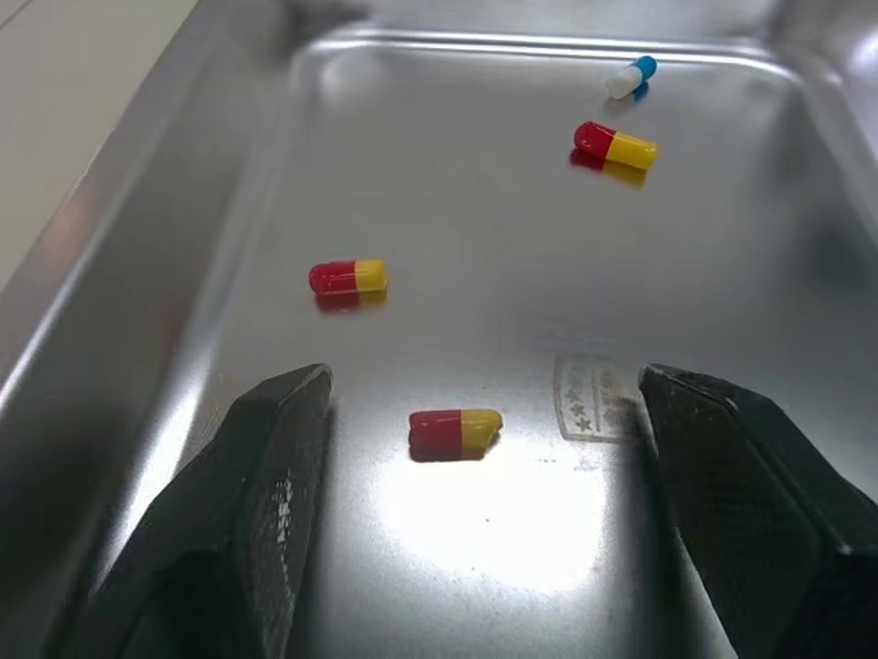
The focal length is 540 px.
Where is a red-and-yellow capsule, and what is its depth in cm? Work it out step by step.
Pixel: (364, 275)
Edges: (309, 280), (385, 274)
Size in the image = √((385 − 309)² + (280 − 274)²) = 76 px
Actual size ≈ 1.7 cm
Distance from the camera = focal length × actual size ÷ size in the image = 540 × 1.7 ÷ 76 = 12.1 cm
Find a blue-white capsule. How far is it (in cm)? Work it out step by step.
Pixel: (638, 72)
Edges: (609, 91), (655, 61)
Size in the image = √((655 − 609)² + (91 − 61)²) = 55 px
Actual size ≈ 1.7 cm
Distance from the camera = focal length × actual size ÷ size in the image = 540 × 1.7 ÷ 55 = 16.7 cm
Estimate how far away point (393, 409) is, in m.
0.108
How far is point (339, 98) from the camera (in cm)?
17.2
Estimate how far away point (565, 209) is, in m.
0.142
